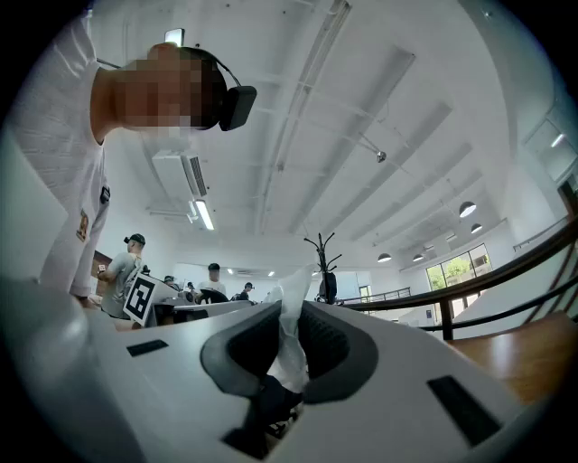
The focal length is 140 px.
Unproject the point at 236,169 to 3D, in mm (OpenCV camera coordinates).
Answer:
(-1278, -1538, 2934)

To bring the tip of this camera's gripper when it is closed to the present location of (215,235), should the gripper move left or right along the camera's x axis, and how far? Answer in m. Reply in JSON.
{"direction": "left", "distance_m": 2.875}

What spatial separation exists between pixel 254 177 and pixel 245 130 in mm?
1175

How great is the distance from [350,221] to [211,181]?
201.03 inches

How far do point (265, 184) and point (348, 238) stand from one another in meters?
4.860

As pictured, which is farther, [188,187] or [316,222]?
[316,222]

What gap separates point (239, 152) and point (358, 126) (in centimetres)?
259.5

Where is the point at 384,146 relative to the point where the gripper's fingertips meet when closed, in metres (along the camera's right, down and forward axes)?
(2.306, -2.200, 2.519)

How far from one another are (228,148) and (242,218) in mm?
2497

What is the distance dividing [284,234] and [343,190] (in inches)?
113.22

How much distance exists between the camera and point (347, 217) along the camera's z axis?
507.7 centimetres

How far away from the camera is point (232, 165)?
9.250 ft

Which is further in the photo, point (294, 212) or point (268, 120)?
point (294, 212)

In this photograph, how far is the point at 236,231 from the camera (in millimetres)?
5158

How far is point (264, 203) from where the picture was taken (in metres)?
3.825

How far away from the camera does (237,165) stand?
2.861 metres

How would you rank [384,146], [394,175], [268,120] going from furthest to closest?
[394,175], [384,146], [268,120]

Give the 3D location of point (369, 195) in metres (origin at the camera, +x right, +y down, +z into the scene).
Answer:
(2.535, -1.240, 3.927)

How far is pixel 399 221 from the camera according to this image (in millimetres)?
5102

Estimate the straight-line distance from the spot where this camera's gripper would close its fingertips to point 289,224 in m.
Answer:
5.214

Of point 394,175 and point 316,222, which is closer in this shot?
point 394,175

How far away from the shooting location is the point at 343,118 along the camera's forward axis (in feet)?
7.125

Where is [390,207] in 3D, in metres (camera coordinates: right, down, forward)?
(3.938, -1.066, 4.631)

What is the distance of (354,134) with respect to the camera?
2414mm

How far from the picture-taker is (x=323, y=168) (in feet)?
10.725

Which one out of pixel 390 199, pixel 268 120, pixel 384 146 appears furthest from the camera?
pixel 390 199
